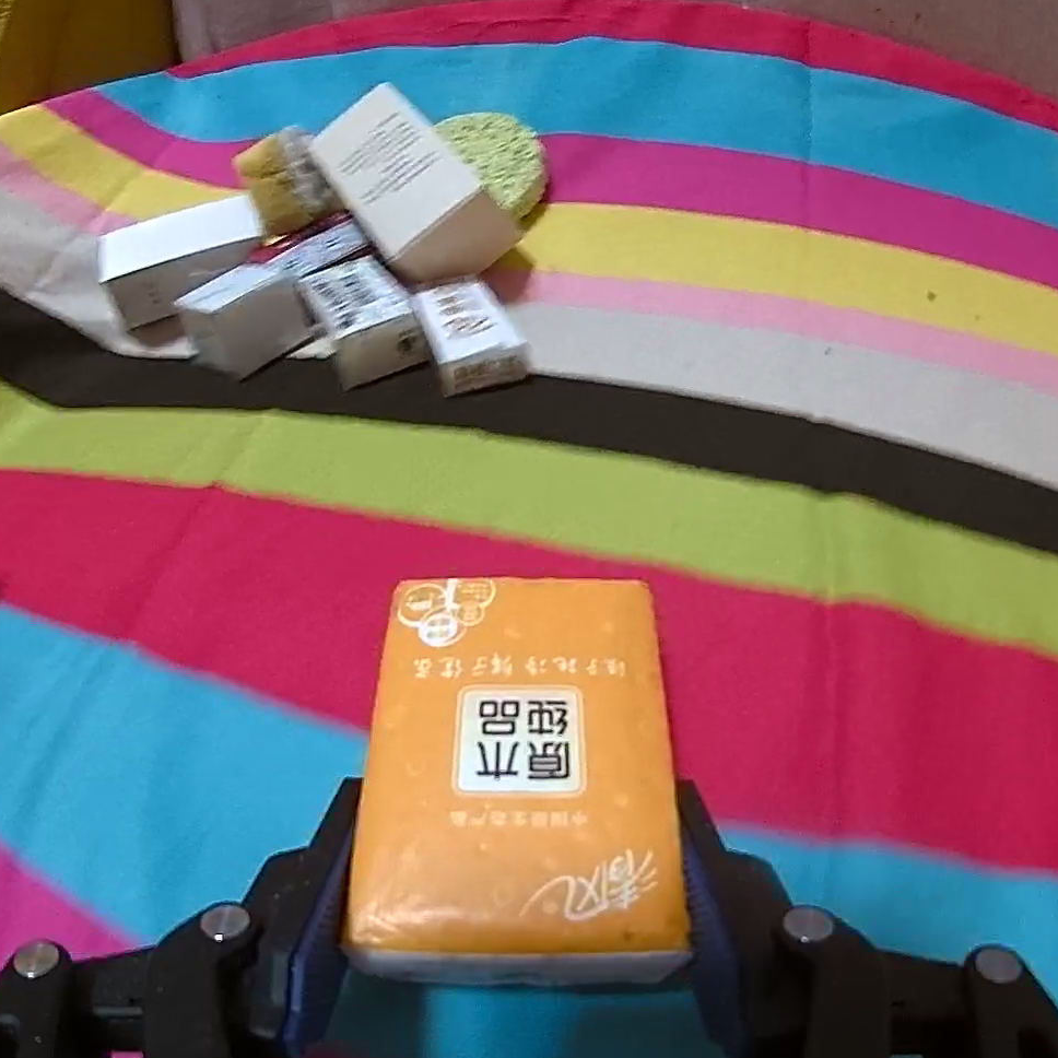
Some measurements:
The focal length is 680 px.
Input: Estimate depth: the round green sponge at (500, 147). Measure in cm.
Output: ~27.9 centimeters
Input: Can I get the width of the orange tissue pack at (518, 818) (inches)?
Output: ~2.0 inches
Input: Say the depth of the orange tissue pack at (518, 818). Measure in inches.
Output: ~4.0 inches
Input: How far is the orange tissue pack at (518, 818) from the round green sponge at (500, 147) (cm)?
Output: ~32.2 centimeters
